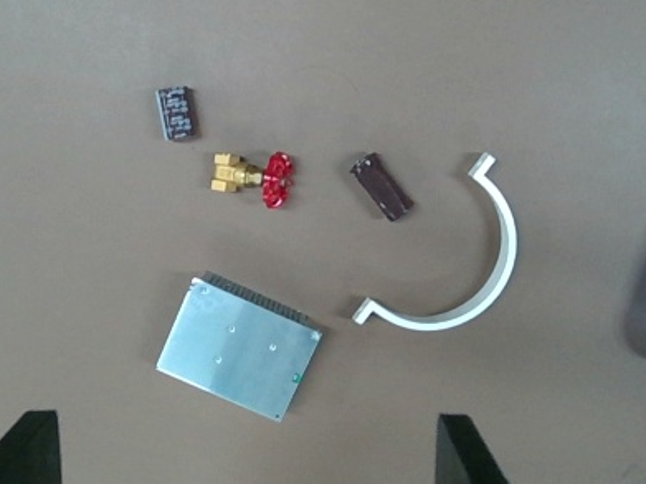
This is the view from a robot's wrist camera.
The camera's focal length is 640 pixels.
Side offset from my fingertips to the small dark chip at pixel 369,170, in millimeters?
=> Close to 84mm right.
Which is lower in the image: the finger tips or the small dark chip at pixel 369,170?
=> The finger tips are lower in the image.
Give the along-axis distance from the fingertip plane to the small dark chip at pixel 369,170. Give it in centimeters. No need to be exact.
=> About 43cm, forward only.
